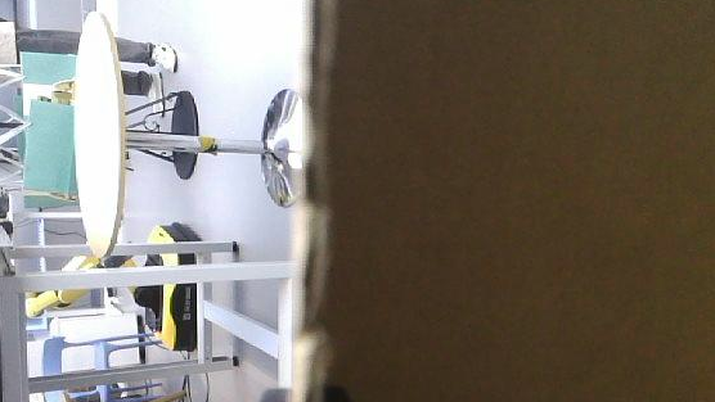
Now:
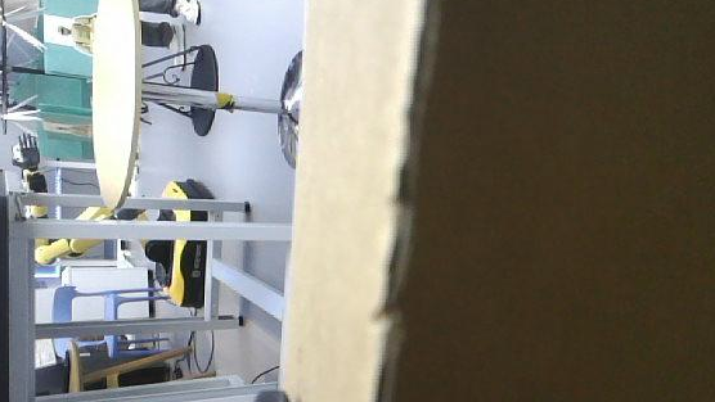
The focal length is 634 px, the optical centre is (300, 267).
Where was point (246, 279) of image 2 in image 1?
[238, 319]
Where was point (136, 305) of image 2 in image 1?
[127, 352]
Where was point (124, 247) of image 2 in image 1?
[111, 294]
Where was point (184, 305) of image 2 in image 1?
[176, 348]
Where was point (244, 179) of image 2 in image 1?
[230, 219]
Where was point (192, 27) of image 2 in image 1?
[169, 75]
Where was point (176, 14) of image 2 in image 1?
[153, 63]
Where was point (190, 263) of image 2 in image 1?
[181, 307]
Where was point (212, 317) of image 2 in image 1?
[206, 360]
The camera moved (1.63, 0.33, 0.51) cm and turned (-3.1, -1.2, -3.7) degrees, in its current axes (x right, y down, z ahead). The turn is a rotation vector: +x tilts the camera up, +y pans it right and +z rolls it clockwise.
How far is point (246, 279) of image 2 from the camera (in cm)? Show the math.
Match in image 1: (238, 319)
Lens distortion: small
With the camera's turn undone = (238, 319) rotated by (3.1, 1.2, 3.7) degrees = (249, 281)
Parallax in x = 249 − 246 = 3 px, too small to triangulate
Depth by eye ≈ 276.5 cm
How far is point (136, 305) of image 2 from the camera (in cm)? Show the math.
Match in image 1: (127, 352)
Lens distortion: small
With the camera's turn undone = (127, 352) rotated by (3.1, 1.2, 3.7) degrees = (138, 306)
Parallax in x = 138 − 136 = 2 px, too small to triangulate
Depth by eye ≈ 412.2 cm
